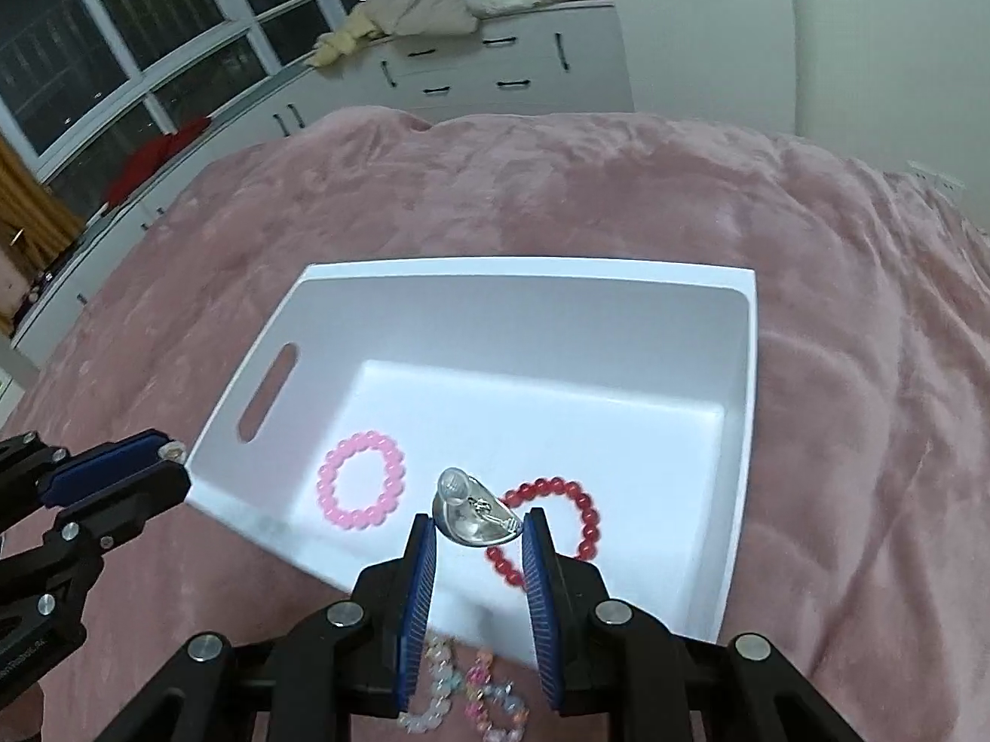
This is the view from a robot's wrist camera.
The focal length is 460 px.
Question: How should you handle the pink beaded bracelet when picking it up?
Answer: Grip it gently and avoid pulling hard, so that its string doesn't snap.

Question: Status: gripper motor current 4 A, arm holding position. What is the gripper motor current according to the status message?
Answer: 4 A

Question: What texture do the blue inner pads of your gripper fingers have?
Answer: Fine ridges

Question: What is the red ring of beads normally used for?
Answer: It is normally worn around the wrist as jewellery.

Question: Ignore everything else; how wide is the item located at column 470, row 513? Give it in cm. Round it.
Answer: 2

